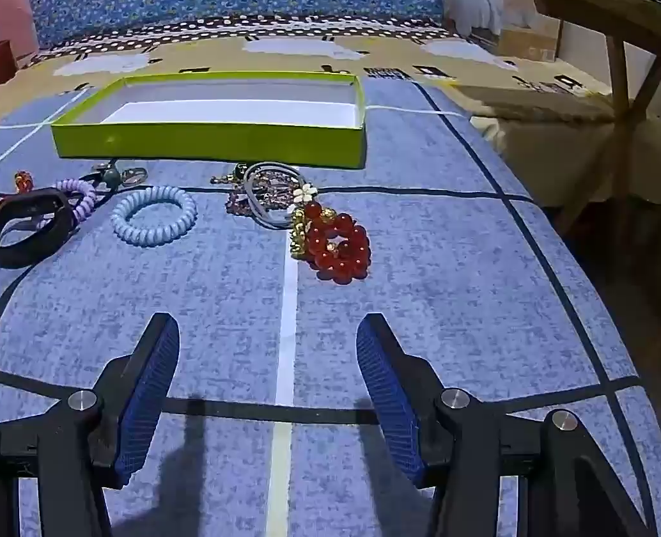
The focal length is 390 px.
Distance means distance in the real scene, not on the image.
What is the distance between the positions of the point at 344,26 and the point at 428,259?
4.129 feet

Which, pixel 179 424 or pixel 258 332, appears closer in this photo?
pixel 179 424

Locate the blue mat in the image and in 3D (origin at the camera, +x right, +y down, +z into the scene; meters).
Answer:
[428, 281], at (0.052, 0.008, 0.205)

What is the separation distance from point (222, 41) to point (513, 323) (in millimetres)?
1136

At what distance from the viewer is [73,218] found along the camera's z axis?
0.208 meters

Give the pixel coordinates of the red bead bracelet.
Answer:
(339, 246)

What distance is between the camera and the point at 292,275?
20.2 centimetres

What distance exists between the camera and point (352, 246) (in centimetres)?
20.7

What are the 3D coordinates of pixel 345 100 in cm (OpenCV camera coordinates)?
(2.0, -17.7, 39.3)

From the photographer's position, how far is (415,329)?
7.11 inches

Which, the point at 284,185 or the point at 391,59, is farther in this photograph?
the point at 391,59

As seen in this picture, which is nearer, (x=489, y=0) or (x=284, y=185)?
(x=284, y=185)

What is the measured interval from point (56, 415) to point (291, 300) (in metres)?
0.132

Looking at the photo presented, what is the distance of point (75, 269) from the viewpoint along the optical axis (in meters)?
0.187

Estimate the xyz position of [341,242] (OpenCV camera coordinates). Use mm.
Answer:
(6, -14, 210)

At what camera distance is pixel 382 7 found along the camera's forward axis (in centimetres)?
126.4

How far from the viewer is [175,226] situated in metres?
0.215

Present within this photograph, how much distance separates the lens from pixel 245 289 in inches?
7.54

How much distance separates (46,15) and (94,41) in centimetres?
34.0

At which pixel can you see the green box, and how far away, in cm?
[204,144], 27.9 cm

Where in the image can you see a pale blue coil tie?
(155, 217)
